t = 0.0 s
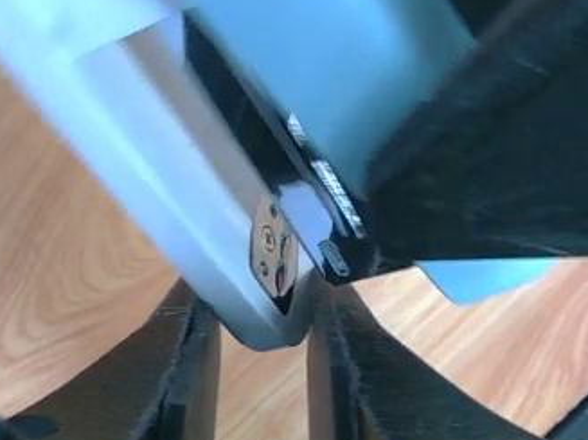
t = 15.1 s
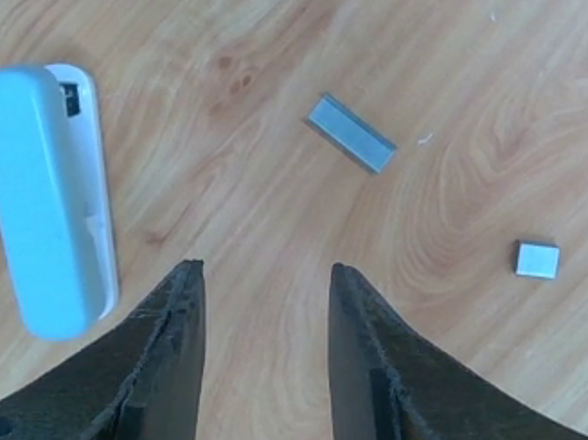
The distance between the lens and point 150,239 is 12.7 in.
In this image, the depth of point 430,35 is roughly 11.8 in.
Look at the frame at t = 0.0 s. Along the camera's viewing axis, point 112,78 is 3.5 in out.
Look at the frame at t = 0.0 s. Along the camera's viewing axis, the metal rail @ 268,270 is 4.4 in out.
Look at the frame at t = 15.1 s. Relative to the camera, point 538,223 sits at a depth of 11.9 in.
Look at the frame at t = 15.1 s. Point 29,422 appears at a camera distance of 2.9 in.
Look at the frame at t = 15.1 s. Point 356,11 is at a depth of 11.8 in.
